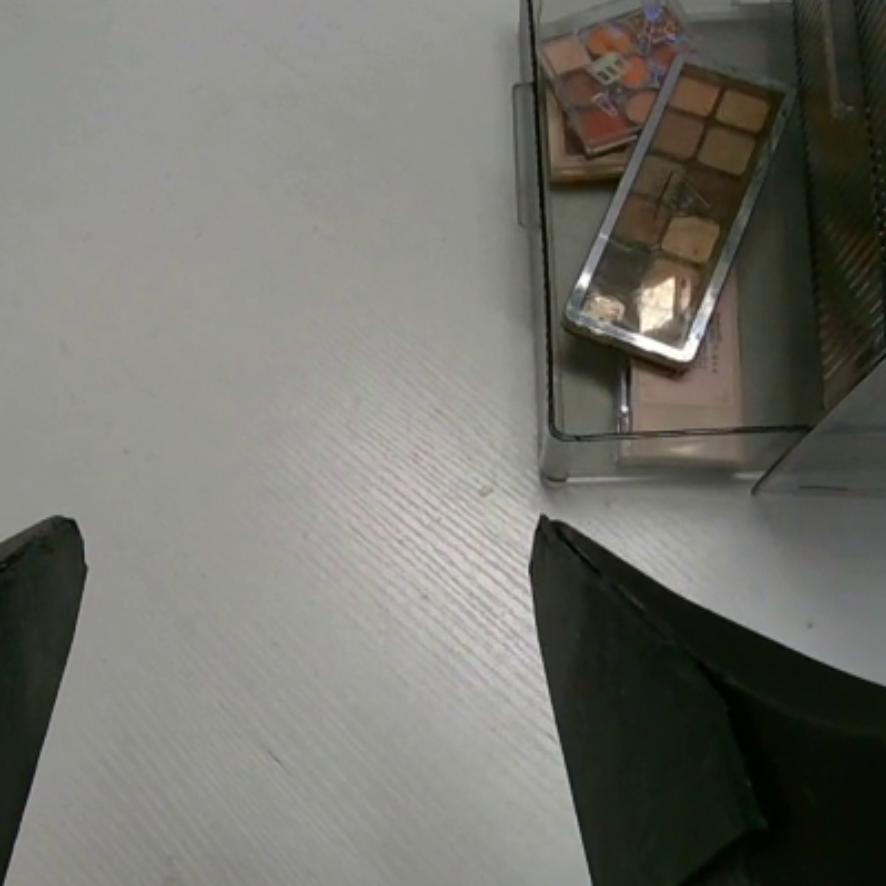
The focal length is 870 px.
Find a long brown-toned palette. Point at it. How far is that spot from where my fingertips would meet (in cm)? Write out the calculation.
Where the fingertips would meet: at (305, 540), depth ≈ 14.9 cm
Long brown-toned palette: at (669, 236), depth ≈ 33.7 cm
Ahead = object depth - fingertip depth = 33.7 - 14.9 = 18.8 cm
Right of the fingertips ≈ 13.3 cm
Down from the fingertips ≈ -9.7 cm
Total distance = √(ahead² + right² + down²) = √(18.8² + 13.3² + (-9.7)²) = 25.0 cm
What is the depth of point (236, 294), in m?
0.39
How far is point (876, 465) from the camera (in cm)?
30.1
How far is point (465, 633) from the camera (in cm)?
32.6
